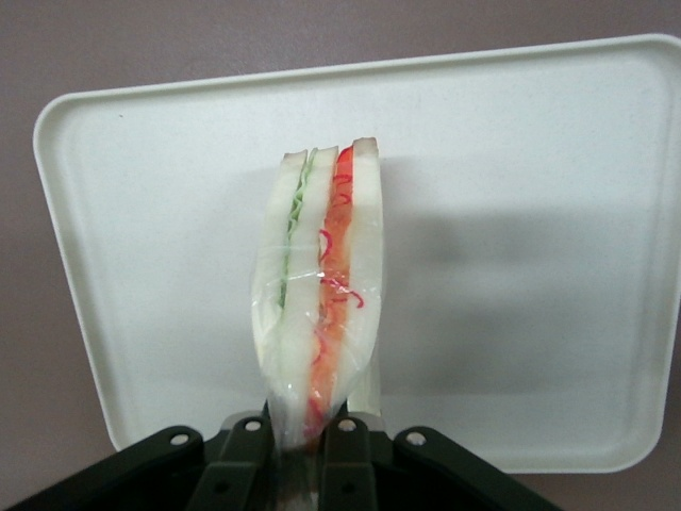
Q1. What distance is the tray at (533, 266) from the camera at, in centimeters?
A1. 25.2cm.

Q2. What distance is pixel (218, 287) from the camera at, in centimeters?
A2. 27.4cm.

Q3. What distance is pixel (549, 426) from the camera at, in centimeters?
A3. 28.0cm.

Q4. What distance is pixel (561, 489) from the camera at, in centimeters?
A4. 29.4cm.

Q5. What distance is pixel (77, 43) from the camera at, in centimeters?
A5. 24.3cm.

